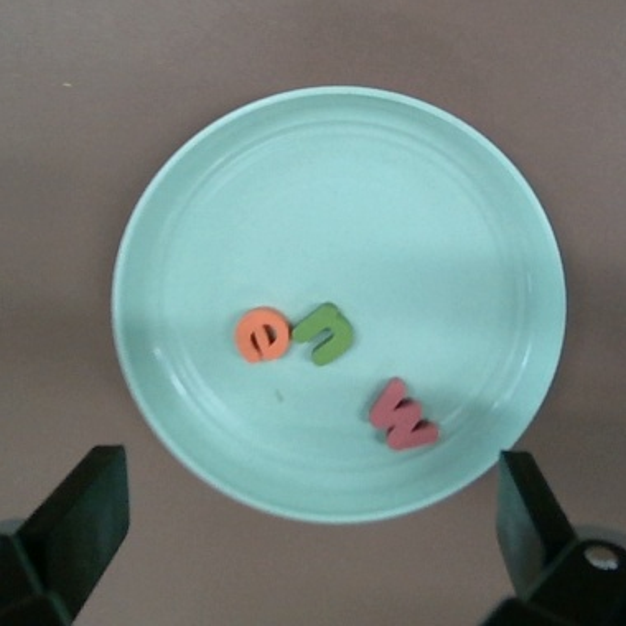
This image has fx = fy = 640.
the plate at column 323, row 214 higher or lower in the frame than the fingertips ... higher
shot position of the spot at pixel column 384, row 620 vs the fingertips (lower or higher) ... lower
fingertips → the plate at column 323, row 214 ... 144 millimeters
